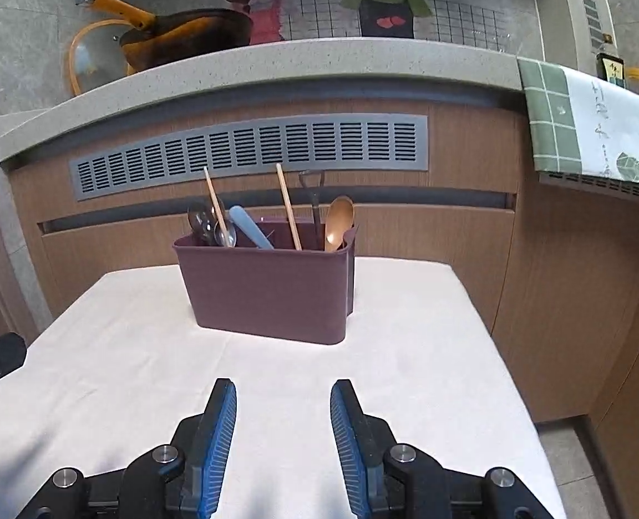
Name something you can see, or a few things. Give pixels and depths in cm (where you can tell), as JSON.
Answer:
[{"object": "purple caddy", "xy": [268, 289], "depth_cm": 33.1}, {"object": "blue-handled utensil", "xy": [251, 225]}]

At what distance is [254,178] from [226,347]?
259 millimetres

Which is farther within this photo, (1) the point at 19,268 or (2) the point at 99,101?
(1) the point at 19,268

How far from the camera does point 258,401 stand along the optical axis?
10.74 inches

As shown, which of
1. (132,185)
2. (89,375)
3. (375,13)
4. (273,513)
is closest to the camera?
(273,513)

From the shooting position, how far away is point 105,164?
1.589 ft

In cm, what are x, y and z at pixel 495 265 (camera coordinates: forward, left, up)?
(51.4, -29.3, -0.3)

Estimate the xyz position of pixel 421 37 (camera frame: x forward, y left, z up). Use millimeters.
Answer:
(851, -325, 683)

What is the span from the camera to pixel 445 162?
463 mm

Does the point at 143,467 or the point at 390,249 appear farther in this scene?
the point at 390,249

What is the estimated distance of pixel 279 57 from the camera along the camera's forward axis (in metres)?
0.40

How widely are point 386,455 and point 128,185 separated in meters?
0.57

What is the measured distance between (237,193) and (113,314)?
257 mm

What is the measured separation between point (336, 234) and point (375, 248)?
7.06 inches

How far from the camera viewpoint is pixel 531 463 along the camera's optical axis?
0.19 m

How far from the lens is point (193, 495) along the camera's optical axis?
0.06m

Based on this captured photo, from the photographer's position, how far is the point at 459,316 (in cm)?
37.9

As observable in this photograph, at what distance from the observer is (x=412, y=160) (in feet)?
1.53
